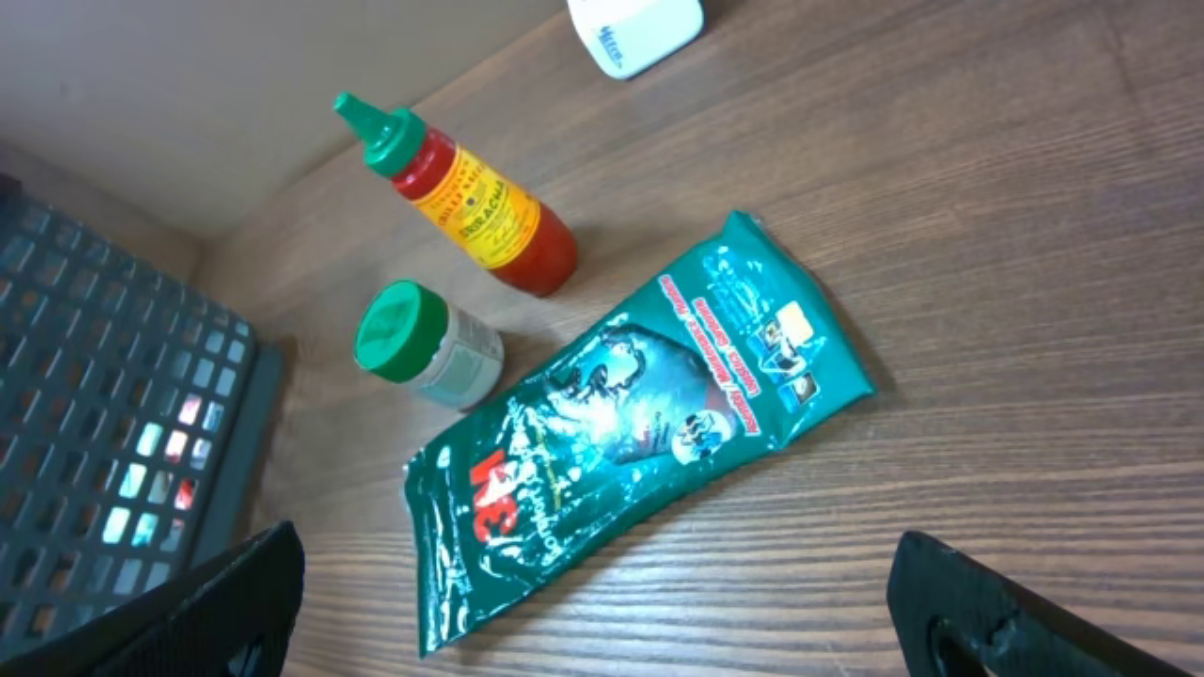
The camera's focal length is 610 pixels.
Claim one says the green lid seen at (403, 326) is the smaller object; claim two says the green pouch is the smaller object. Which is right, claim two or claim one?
claim one
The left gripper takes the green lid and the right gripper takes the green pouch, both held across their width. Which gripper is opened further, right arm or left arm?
right arm
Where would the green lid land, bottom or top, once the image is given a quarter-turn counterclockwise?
bottom
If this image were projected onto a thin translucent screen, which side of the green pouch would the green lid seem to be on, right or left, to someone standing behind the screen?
right
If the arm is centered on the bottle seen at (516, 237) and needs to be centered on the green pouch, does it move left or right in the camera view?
right
